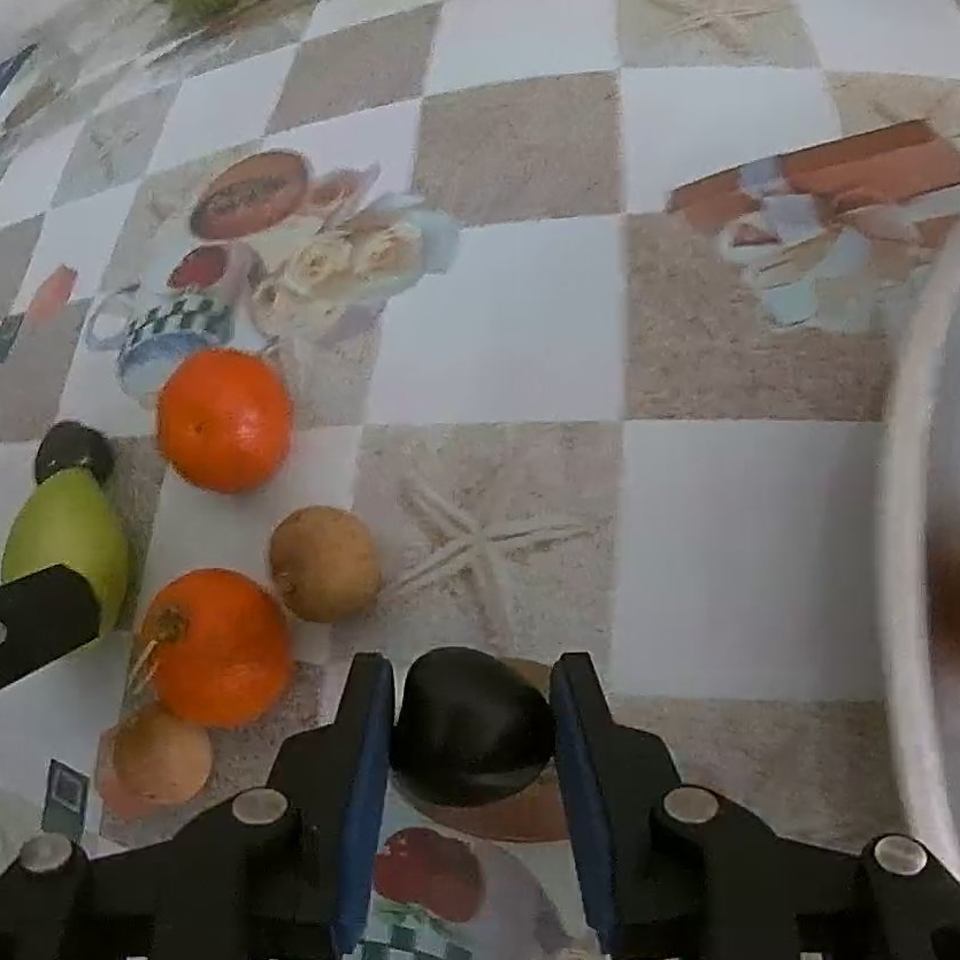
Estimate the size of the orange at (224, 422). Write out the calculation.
Physical size ≈ 3.7 cm
Edge pixels: (224, 348), (224, 492)
Size in the image = 492 - 348 = 144 px
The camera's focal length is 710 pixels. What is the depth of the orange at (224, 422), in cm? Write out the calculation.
Depth = focal length * physical size / size in the image = 710 * 3.7 / 144 = 18.2 cm
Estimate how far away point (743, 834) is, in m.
0.07
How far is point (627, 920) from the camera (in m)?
0.06
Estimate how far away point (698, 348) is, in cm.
16.2
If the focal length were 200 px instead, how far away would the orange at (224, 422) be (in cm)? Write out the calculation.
Depth = focal length * physical size / size in the image = 200 * 3.7 / 144 = 5.1 cm
